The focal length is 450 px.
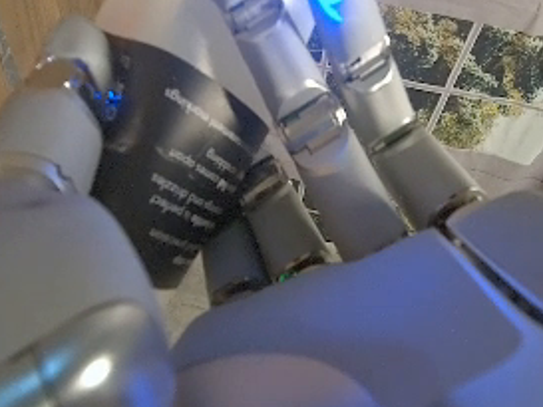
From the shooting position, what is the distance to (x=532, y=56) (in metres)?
0.59

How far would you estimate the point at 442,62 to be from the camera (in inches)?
24.93

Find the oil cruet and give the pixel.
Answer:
[170,165]

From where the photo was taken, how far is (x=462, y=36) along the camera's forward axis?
0.59m

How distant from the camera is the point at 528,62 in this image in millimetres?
604

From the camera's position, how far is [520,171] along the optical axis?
2.551 feet

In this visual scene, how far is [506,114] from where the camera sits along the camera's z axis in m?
0.68

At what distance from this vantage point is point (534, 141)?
71.5 centimetres

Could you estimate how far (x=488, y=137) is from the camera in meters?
0.73
